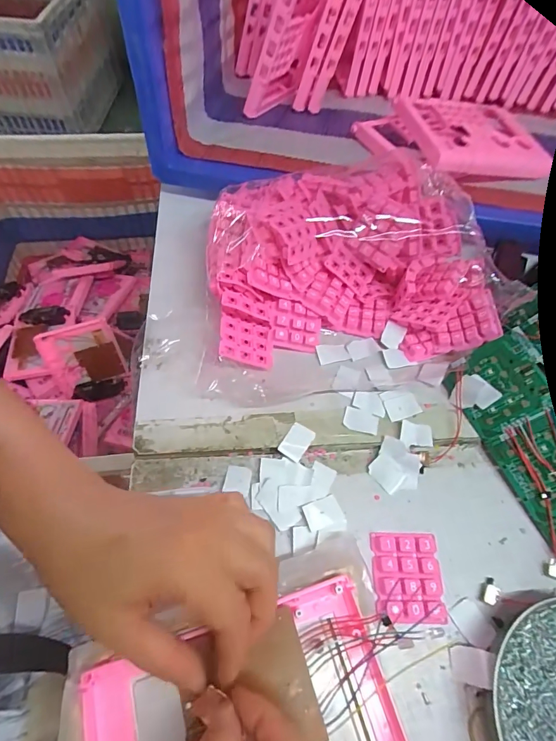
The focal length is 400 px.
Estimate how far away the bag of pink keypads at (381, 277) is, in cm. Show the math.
Endpoints: (201, 357), (524, 293)
Actual size ≈ 31.1 cm
Size in the image = √((524 − 201)² + (357 − 293)²) = 329 px
Distance from the camera = focal length × actual size ÷ size in the image = 400 × 31.1 ÷ 329 = 37.8 cm
